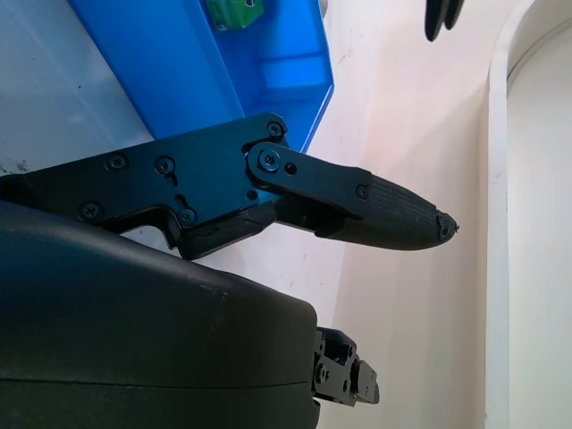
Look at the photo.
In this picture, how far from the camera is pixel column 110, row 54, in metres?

Its depth is about 0.184m.

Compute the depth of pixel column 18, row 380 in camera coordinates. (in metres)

Somewhere near 0.046m.

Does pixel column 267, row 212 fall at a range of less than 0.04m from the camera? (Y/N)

N

